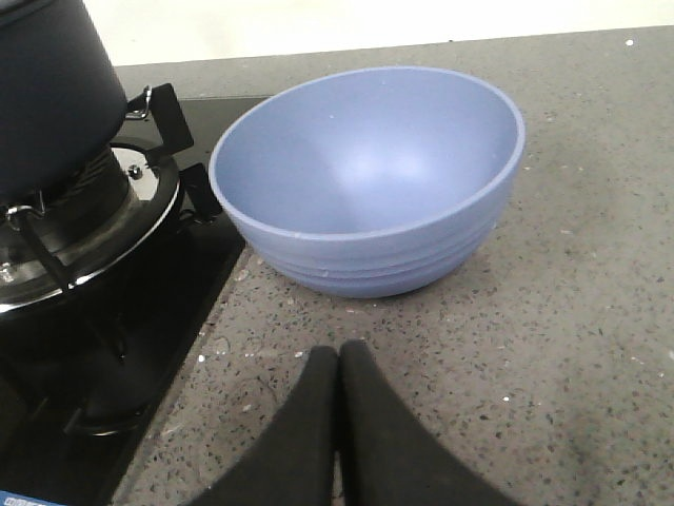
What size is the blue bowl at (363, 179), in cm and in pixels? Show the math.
Real size ≈ 13.0 cm
Edge pixels: (211, 181), (511, 181)
Size in pixels = 511 - 211 = 300 px
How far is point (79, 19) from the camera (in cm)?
27.6
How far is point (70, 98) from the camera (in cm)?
27.0
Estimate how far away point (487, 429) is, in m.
0.206
